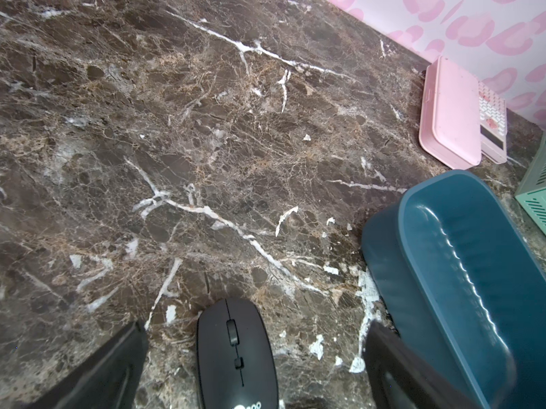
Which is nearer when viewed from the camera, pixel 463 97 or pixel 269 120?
pixel 269 120

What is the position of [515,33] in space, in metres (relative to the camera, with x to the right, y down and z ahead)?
(0.427, -0.284, 0.443)

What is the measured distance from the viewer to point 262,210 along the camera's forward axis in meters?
0.237

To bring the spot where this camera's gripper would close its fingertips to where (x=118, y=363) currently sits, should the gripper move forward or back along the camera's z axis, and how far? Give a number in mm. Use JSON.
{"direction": "back", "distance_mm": 27}

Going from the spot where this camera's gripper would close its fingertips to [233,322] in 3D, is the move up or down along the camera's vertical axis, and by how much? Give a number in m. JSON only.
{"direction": "down", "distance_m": 0.036}

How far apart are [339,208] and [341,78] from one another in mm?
200

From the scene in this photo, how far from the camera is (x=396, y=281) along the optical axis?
222mm

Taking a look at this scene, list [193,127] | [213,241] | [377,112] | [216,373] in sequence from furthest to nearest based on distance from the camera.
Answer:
[377,112]
[193,127]
[213,241]
[216,373]

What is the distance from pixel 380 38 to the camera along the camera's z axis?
1.420 feet

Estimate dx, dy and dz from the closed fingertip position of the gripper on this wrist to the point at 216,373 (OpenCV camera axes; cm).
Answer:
(-3.2, 6.1, 6.4)

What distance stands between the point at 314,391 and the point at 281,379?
0.105 feet

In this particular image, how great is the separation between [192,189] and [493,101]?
0.574 meters

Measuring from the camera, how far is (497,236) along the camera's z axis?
0.903ft

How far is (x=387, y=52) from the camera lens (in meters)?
0.424

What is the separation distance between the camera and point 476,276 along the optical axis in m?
0.301

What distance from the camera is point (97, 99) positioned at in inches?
8.19

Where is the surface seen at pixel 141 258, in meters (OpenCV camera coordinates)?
(-0.110, 0.042, 0.183)

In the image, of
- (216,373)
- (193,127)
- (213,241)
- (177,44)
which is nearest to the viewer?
(216,373)

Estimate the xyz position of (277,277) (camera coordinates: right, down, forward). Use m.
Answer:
(0.004, 0.066, 0.222)

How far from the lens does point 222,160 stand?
238 mm

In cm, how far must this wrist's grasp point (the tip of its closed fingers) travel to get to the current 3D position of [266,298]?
12.1

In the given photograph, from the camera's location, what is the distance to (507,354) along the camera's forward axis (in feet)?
0.958

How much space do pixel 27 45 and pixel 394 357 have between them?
0.355m

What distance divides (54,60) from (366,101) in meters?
0.383

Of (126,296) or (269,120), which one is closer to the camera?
(126,296)

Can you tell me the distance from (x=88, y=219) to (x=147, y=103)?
0.122 metres

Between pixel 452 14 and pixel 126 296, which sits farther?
pixel 452 14
